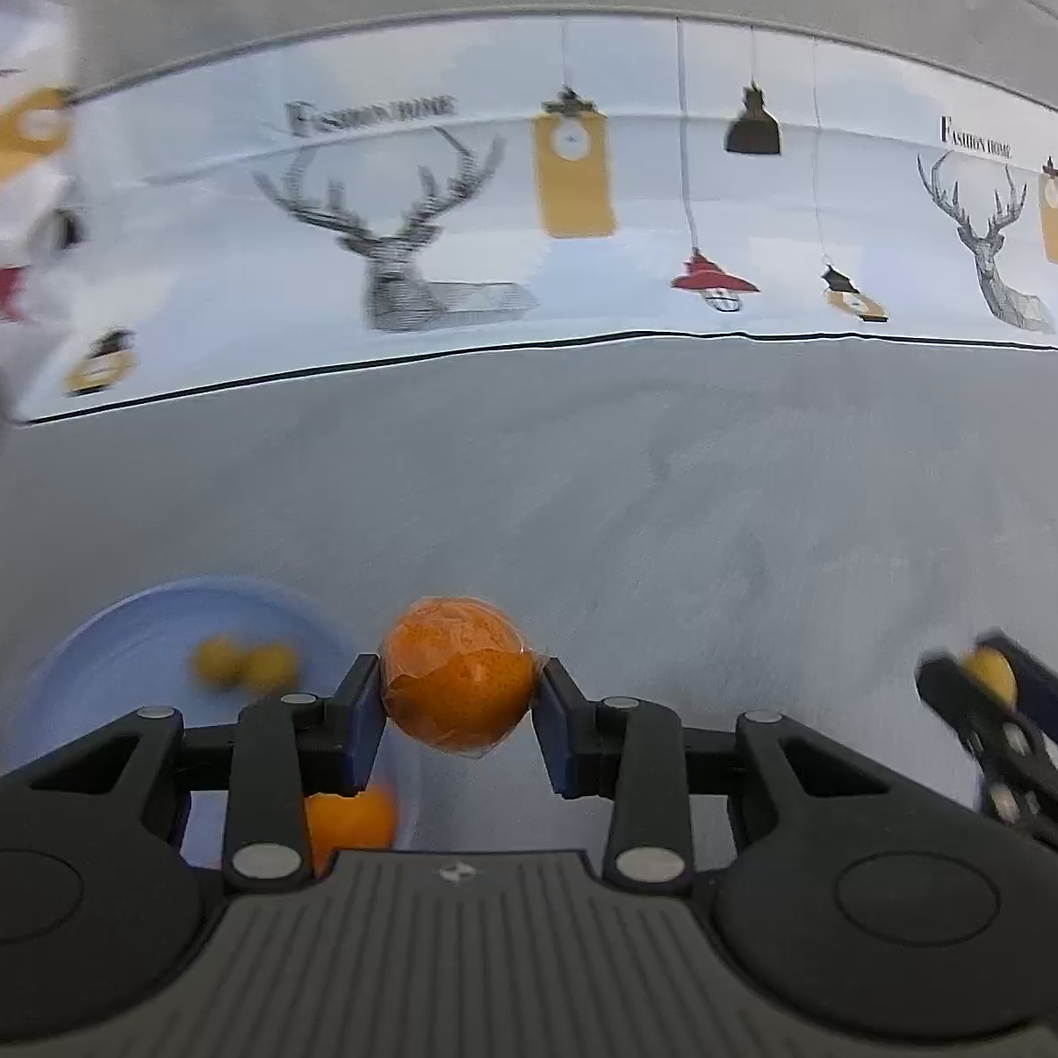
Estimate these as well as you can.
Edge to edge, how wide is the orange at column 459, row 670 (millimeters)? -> 31 mm
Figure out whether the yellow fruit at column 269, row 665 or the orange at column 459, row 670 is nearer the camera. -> The orange
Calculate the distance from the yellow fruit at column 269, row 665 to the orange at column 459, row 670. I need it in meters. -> 0.181 m
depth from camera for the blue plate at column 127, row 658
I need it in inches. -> 11.3 in
